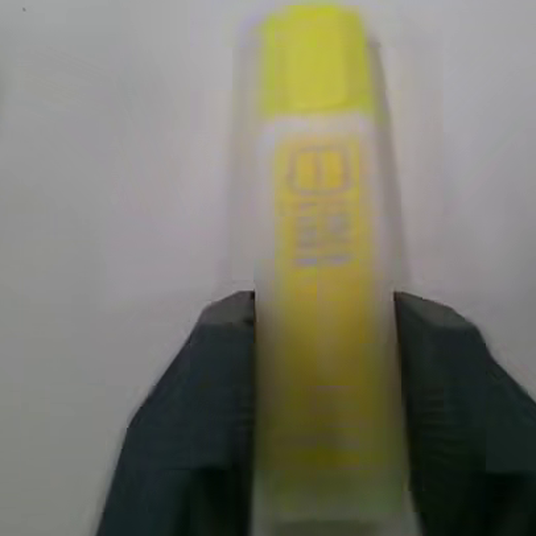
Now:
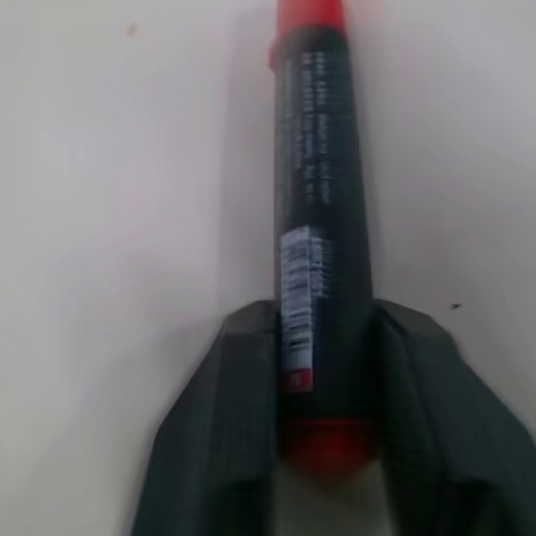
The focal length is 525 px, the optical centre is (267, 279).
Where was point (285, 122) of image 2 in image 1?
moved
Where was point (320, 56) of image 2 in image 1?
moved
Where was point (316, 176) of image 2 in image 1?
moved
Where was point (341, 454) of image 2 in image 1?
moved
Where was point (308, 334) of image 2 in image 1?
moved
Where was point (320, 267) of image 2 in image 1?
moved
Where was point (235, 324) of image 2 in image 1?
on the gripper
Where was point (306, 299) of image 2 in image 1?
moved
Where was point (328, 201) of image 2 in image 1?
moved
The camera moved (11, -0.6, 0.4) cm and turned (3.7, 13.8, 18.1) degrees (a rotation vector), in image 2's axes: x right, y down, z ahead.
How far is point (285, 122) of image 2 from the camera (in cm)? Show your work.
In image 1: it moved, so can't triangulate
Depth ≈ 10.4 cm
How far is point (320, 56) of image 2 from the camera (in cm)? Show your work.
In image 1: it moved, so can't triangulate
Depth ≈ 10.8 cm
